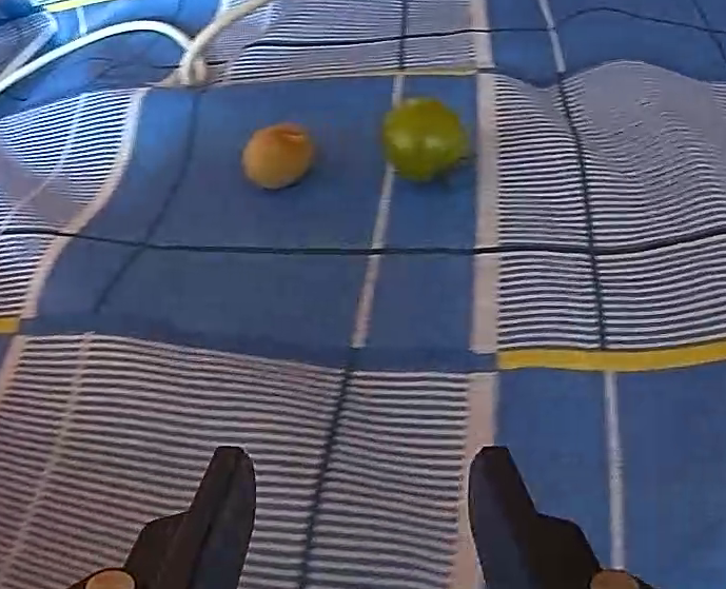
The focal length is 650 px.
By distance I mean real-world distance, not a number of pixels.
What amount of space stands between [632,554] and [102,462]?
15.7 cm

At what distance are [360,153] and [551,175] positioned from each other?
7.9cm

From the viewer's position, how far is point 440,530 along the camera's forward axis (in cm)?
15.9

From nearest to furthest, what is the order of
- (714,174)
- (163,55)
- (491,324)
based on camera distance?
(491,324)
(714,174)
(163,55)

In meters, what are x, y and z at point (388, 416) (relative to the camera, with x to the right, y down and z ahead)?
(0.007, 0.036, 0.186)

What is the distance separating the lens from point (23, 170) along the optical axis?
30.4 cm

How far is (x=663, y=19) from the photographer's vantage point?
297 mm

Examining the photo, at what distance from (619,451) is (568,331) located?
4.4 cm

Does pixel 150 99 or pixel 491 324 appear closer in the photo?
pixel 491 324

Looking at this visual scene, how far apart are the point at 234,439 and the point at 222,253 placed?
3.24 inches

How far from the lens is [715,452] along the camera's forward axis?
15.7 cm

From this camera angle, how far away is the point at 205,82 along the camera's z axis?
32.9cm

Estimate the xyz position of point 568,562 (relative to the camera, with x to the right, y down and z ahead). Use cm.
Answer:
(2.9, 3.7, 8.1)

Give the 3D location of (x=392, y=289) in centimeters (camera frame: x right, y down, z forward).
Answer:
(1.0, -0.2, 22.0)

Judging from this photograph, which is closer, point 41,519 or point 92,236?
point 41,519

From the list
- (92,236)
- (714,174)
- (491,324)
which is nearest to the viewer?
(491,324)

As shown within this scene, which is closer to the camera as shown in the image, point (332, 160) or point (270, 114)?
point (332, 160)

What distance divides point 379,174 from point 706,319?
0.138 metres

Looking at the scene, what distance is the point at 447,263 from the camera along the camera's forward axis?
223 mm

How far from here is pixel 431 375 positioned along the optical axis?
193mm

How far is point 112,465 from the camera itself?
0.613ft

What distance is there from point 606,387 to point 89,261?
0.200 metres

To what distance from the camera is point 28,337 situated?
8.97 inches
